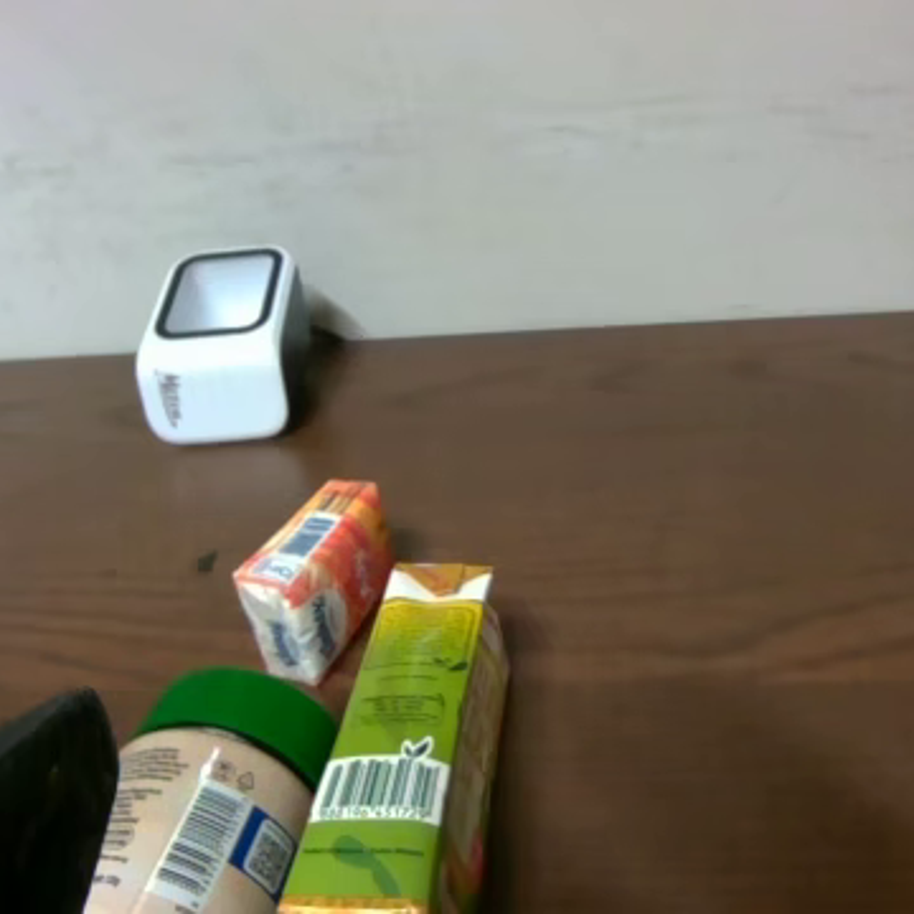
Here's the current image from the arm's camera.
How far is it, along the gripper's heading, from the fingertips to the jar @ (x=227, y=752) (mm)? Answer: 97 mm
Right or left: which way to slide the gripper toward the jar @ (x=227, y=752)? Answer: left
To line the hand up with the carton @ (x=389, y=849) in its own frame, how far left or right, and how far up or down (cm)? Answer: left by 3.1 cm and down by 10.2 cm
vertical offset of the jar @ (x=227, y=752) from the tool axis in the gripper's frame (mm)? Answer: down by 96 mm
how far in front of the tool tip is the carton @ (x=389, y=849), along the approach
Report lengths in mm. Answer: 72 mm
